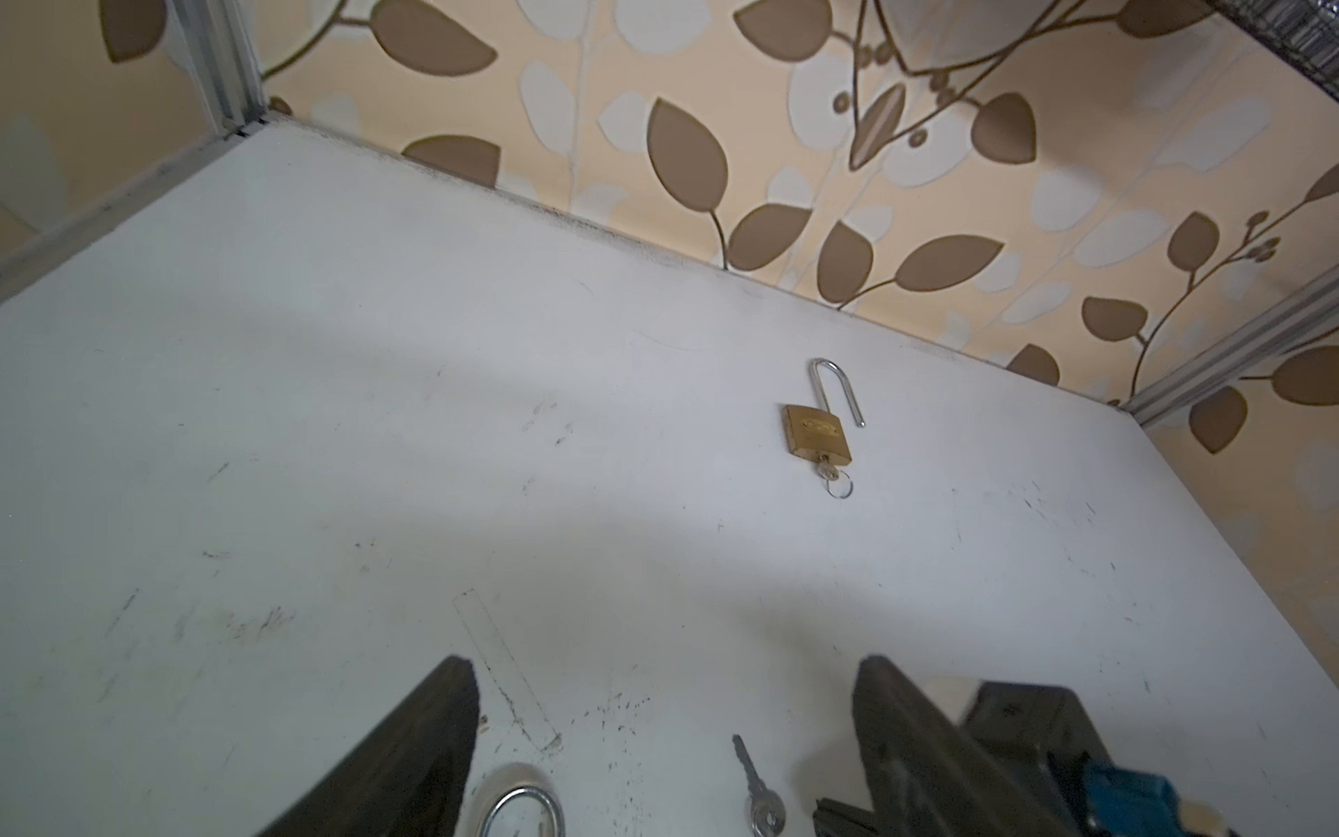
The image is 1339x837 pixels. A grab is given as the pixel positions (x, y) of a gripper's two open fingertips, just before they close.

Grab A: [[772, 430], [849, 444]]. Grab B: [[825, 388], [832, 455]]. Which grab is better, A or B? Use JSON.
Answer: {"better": "A", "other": "finger_hits_object"}

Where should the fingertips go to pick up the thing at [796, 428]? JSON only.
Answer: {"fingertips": [[770, 432], [858, 465]]}

